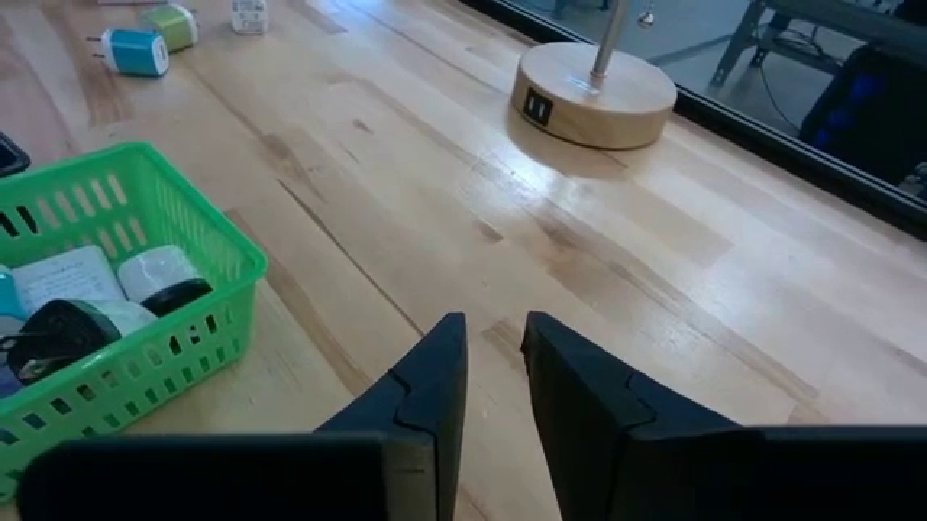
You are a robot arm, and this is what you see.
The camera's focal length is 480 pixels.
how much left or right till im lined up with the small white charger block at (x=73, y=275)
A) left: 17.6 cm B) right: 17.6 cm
A
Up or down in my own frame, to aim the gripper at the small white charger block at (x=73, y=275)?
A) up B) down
B
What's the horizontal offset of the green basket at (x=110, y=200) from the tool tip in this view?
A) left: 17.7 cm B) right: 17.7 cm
A
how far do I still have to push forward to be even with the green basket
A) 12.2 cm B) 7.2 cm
A
